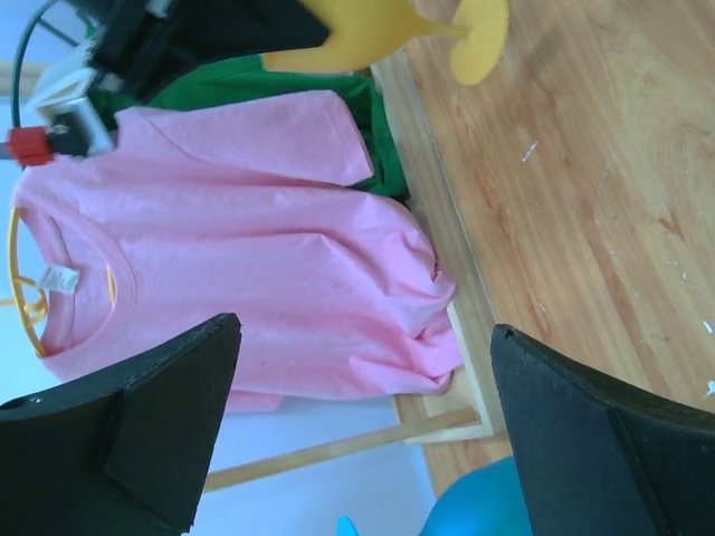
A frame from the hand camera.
Say which is nearer to the lens: the spot at pixel [575, 16] or the spot at pixel [234, 393].
The spot at pixel [575, 16]

I want to know how far the spot at pixel [594, 407] is from the camera.
8.1 cm

Say which is nearer to the lens: the spot at pixel [275, 26] or the spot at pixel [506, 352].
The spot at pixel [506, 352]

distance from camera to the spot at pixel [274, 50]?
26.4 cm

What's the as-the-crow-flies distance from the spot at pixel [594, 407] to the spot at pixel [575, 16]?
40.5 cm

Find the depth of the spot at pixel [346, 468].
69.5 cm

